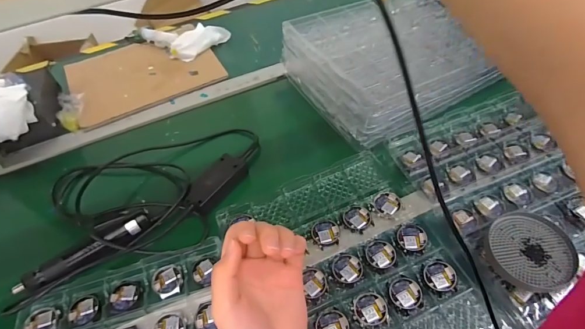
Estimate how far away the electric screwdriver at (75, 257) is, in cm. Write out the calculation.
Opposite edges: (12, 293), (149, 213)
Real size across the view: about 25.1 cm
Size in the image = sqrt((149 - 12)^2 + (293 - 213)^2) = 159 px
Focal length: about 340 px
Depth = focal length * real size / size in the image = 340 * 25.1 / 159 = 53.7 cm
